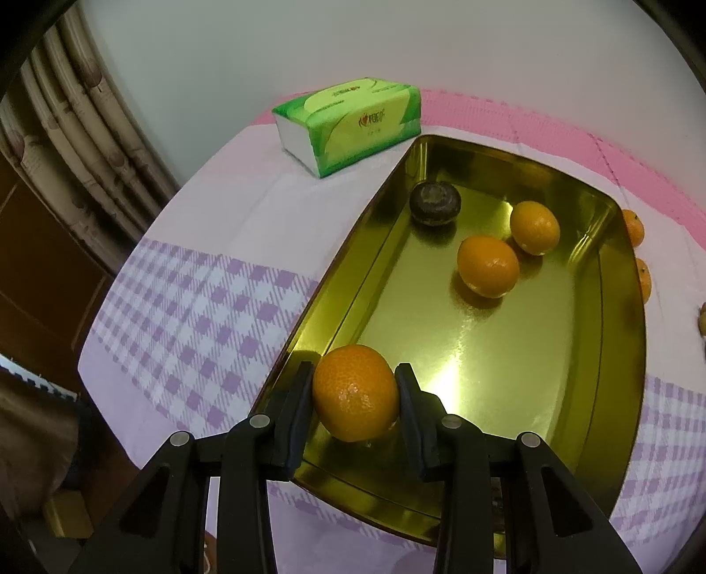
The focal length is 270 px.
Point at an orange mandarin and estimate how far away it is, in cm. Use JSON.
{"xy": [355, 392], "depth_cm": 9.7}
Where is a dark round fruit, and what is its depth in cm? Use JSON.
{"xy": [435, 205], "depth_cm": 17.6}
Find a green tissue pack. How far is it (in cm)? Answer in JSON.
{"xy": [348, 121], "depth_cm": 20.7}
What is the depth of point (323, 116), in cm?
19.8
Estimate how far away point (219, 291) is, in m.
0.195
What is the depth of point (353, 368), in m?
0.103
